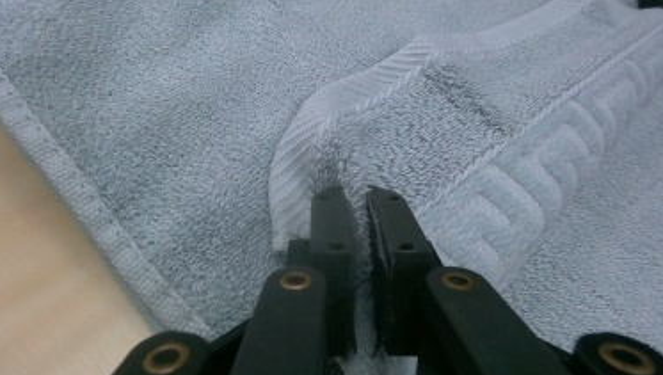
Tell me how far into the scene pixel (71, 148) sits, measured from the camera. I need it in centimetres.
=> Its depth is about 9.7 centimetres.
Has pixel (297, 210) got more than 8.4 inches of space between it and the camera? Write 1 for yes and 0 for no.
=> 0
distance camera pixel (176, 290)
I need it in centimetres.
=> It's 9.0 centimetres away.
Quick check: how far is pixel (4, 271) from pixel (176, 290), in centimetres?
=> That's roughly 5.4 centimetres.
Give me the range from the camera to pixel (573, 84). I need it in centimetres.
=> It's roughly 18.1 centimetres from the lens.
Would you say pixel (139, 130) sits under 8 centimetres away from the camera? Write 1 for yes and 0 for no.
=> 0
